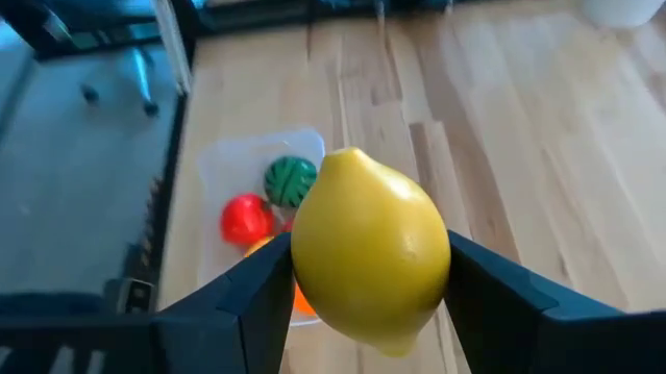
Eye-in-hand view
Q: the depth at the spot at 348,223?
A: 8.2 cm.
Q: Am I right that the yellow lemon at 370,248 is closer to the camera than the spot at 189,259, or not? True or false?
A: True.
Q: does the spot at 424,270 exceed 4 cm in distance from the camera
True or false?
A: True.
Q: Is the spot at 97,20 at a shallower depth than the spot at 204,136? True or false?
A: False.
Q: i need the depth for the spot at 3,65
A: 63.8 cm.
Q: Please give distance of the yellow lemon at 370,248 from the spot at 424,270.
A: 1.4 cm.
